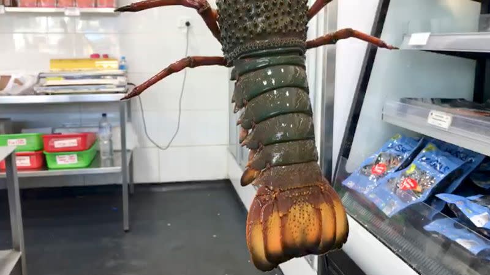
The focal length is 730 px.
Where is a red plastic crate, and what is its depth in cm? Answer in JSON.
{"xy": [68, 142], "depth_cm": 465.5}
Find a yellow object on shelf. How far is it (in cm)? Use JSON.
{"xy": [83, 64], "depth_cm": 479.1}
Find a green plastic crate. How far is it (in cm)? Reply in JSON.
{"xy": [71, 158], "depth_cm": 466.1}
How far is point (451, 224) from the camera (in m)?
2.902
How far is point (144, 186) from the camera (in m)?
5.468
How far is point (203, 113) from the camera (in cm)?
545.6
